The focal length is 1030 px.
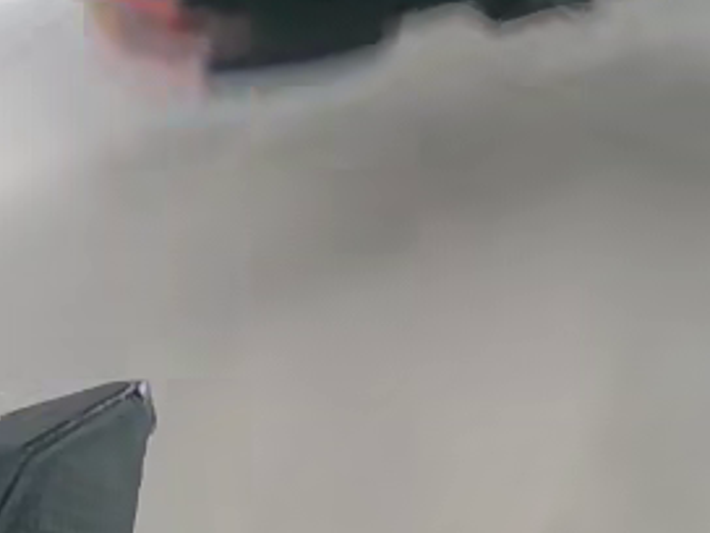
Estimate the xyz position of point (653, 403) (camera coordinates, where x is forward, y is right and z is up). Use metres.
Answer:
(0.185, 0.055, -0.025)

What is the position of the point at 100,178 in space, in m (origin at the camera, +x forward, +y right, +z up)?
(0.288, -0.069, 0.023)

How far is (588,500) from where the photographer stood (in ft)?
0.548

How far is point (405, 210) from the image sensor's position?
0.839ft

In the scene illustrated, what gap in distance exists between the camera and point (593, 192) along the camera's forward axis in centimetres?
25.4

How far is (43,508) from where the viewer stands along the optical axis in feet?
0.247

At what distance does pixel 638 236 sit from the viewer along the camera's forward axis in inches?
9.23

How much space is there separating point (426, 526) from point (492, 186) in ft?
0.376

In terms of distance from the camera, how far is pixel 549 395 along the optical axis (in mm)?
191

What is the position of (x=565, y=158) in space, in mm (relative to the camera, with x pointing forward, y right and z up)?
(269, 55, 28)

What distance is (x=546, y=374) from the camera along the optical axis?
196 mm

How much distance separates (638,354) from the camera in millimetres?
198

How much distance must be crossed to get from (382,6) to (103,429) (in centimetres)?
14.0

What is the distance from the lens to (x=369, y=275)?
0.765ft
